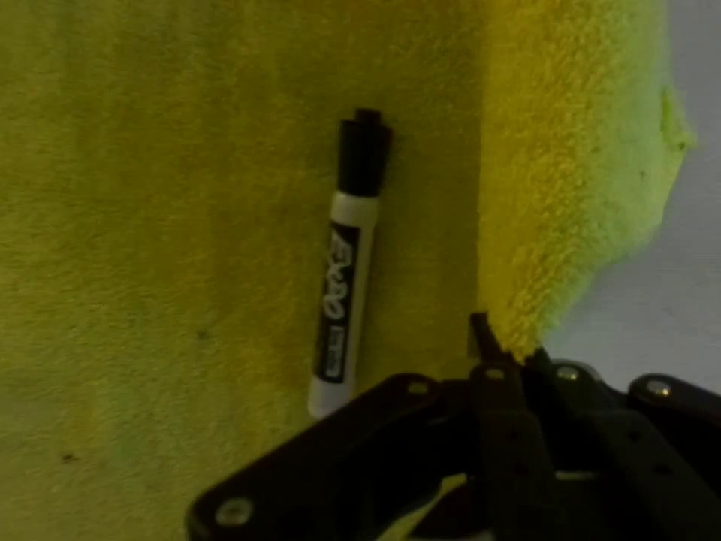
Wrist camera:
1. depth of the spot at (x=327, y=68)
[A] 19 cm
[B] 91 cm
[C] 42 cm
[A] 19 cm
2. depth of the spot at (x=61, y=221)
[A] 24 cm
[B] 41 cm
[A] 24 cm
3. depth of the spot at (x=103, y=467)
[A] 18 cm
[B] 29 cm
[B] 29 cm
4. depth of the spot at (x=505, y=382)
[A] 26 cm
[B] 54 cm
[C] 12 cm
[C] 12 cm
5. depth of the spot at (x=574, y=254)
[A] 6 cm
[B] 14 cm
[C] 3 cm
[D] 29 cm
[B] 14 cm
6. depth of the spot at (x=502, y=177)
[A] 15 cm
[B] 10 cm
[A] 15 cm
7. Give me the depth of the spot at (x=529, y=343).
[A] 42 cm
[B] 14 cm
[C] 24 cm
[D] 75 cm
[B] 14 cm
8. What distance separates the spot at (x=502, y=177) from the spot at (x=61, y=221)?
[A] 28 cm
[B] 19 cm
[B] 19 cm
